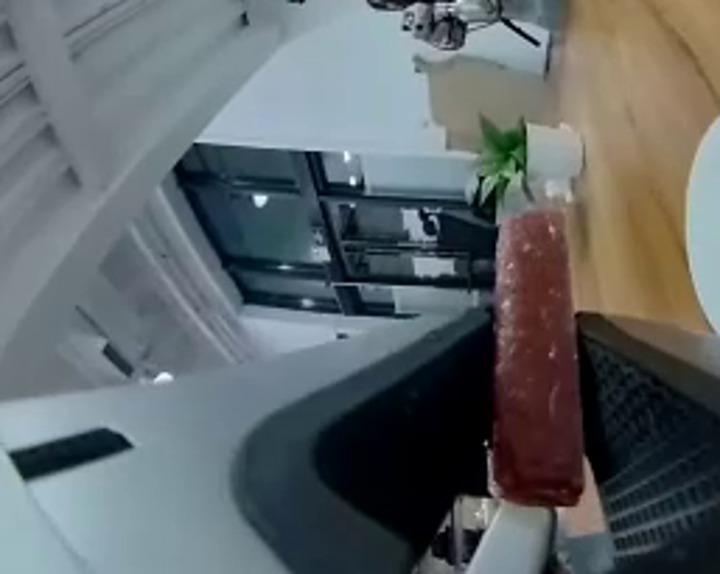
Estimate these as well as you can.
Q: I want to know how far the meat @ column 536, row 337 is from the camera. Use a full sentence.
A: The estimated depth of the meat @ column 536, row 337 from the camera is 0.10 meters.
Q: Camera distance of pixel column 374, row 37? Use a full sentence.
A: The range from the camera to pixel column 374, row 37 is 3.13 meters.
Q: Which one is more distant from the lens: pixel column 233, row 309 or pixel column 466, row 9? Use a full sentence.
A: Between pixel column 233, row 309 and pixel column 466, row 9, the one lying at greater depth is pixel column 233, row 309.
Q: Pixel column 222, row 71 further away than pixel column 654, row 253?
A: Yes.
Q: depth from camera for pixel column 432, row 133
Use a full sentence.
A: In this image, the depth of pixel column 432, row 133 is roughly 3.72 meters.
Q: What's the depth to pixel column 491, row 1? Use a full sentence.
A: The distance between the lens and pixel column 491, row 1 is 0.75 meters.
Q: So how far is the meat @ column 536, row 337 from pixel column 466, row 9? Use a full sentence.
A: The real-world distance between the meat @ column 536, row 337 and pixel column 466, row 9 is approximately 0.93 meters.
